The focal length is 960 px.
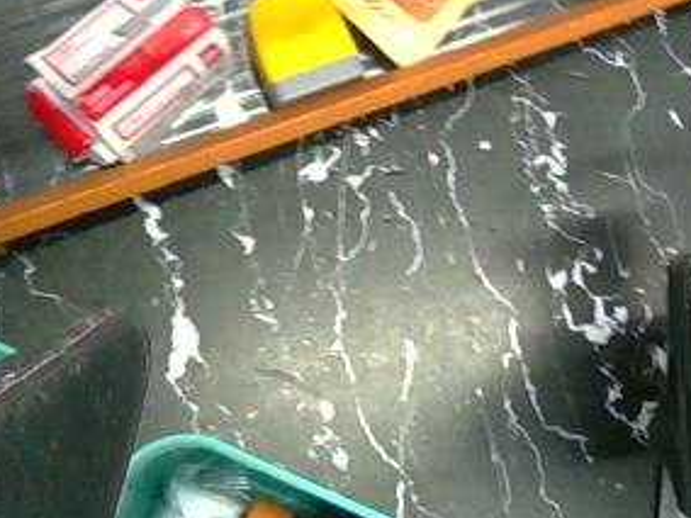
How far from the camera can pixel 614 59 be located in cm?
47.4

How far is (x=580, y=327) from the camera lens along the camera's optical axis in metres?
0.443

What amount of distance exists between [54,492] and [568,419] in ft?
1.127

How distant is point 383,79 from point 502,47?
58 mm

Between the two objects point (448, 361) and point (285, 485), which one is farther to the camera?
point (448, 361)

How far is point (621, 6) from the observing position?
1.475 feet

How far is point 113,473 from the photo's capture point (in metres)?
0.141

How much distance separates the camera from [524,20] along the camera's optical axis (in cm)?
47.3

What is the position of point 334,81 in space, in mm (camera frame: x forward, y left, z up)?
(433, 4, 81)

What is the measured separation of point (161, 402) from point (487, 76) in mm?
217

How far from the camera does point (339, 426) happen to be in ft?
1.387

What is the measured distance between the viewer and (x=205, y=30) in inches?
16.34

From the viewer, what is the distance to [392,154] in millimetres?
452

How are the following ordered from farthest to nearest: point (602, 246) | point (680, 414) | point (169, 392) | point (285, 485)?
point (602, 246) → point (169, 392) → point (680, 414) → point (285, 485)

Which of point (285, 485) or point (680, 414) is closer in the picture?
point (285, 485)

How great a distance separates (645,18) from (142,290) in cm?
28.7

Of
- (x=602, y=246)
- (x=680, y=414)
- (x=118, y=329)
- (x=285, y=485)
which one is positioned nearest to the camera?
(x=118, y=329)

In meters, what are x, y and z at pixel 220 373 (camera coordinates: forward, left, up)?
(0.423, 0.053, -0.049)

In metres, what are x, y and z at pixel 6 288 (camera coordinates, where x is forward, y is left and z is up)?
(0.422, 0.144, -0.012)

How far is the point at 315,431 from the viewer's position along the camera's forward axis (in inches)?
16.59

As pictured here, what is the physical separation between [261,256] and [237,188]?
34 millimetres

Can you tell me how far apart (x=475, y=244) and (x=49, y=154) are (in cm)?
19.6

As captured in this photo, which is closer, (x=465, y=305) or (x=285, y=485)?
(x=285, y=485)
